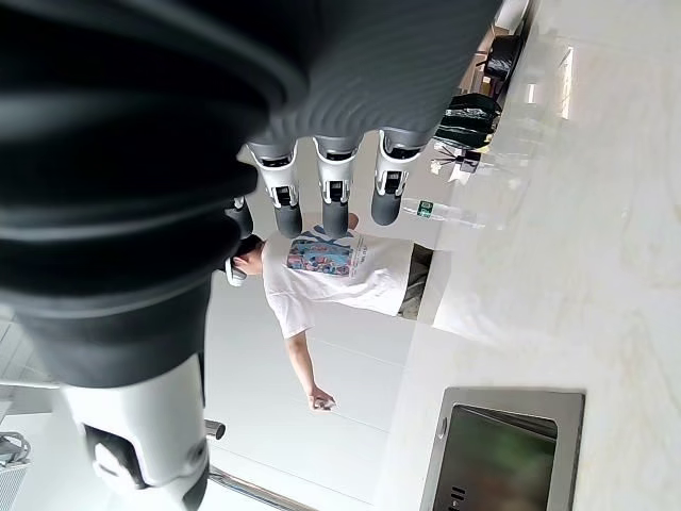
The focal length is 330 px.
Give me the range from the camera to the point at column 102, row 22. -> Around 3.8 cm
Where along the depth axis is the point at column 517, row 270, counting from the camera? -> Around 39.0 cm
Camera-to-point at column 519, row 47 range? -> Around 65.4 cm
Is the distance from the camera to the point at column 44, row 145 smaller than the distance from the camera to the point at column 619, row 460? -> Yes
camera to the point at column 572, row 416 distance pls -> Around 22.6 cm
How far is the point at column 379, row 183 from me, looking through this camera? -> Around 17.2 cm
